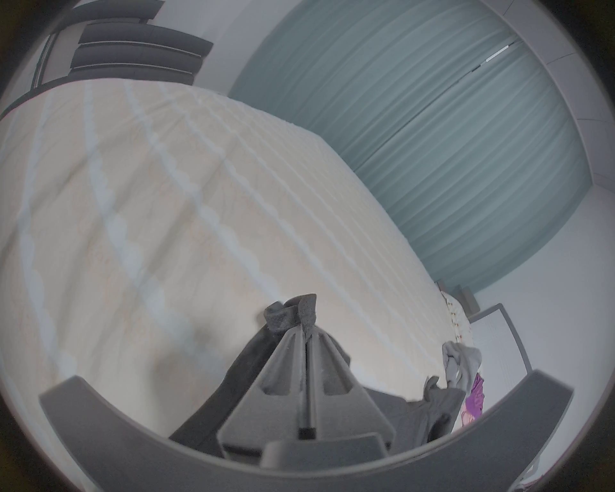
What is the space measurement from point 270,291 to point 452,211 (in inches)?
61.16

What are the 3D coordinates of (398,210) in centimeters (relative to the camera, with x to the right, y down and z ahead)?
(76.2, -29.1, 125.3)

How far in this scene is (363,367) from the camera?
0.527ft

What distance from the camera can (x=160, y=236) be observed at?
0.10 m

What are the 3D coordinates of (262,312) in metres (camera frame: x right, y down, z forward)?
(-0.036, 0.053, 0.126)

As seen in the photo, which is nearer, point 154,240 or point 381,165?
point 154,240

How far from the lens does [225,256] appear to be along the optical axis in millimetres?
130

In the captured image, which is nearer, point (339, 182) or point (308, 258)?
point (308, 258)

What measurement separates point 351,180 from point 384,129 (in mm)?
755

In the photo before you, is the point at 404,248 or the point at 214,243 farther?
the point at 404,248

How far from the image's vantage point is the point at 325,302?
0.591 ft

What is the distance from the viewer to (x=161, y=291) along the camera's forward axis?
0.08m

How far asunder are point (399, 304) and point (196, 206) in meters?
0.40

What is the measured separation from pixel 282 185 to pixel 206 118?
193mm

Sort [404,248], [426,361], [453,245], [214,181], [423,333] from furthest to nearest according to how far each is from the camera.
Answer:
[453,245], [404,248], [423,333], [426,361], [214,181]

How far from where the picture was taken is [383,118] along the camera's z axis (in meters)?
1.00

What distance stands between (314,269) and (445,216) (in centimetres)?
146.6

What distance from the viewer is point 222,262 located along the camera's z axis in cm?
12.5

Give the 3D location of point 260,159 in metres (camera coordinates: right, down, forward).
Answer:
(-0.080, -0.149, 0.261)

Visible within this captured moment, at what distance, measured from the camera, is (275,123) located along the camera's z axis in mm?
491

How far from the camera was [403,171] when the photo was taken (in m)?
1.11

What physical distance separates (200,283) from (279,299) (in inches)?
2.67

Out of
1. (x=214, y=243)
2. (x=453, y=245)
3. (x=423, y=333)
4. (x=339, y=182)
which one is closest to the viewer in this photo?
(x=214, y=243)
